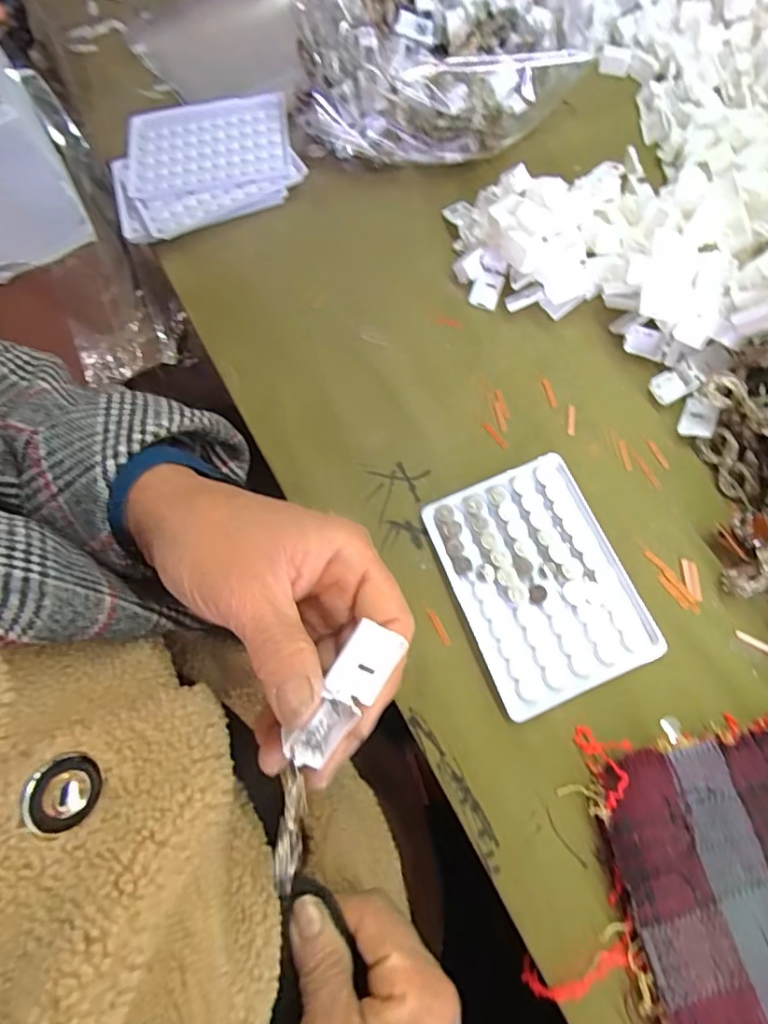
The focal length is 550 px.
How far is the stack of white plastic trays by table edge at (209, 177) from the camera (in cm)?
45.1
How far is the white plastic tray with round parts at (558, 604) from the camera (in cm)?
31.6
